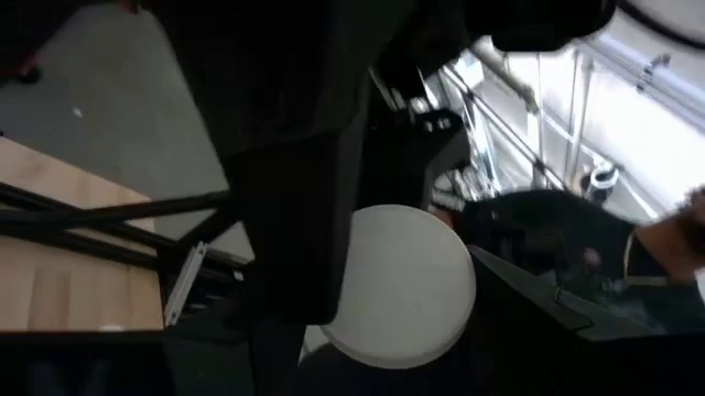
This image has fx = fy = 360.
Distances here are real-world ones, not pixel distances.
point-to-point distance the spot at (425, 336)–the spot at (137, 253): 68.3 centimeters
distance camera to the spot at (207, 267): 77.4 centimeters
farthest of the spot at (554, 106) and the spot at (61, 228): the spot at (554, 106)
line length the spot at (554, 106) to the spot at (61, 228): 415.8 centimeters
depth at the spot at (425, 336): 9.4 centimeters
